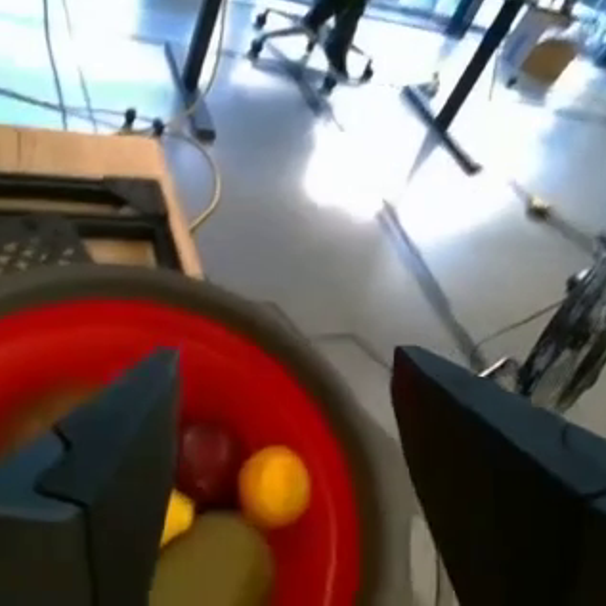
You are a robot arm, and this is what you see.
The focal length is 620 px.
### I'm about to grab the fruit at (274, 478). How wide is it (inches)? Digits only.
1.2

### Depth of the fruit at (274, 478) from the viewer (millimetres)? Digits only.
254

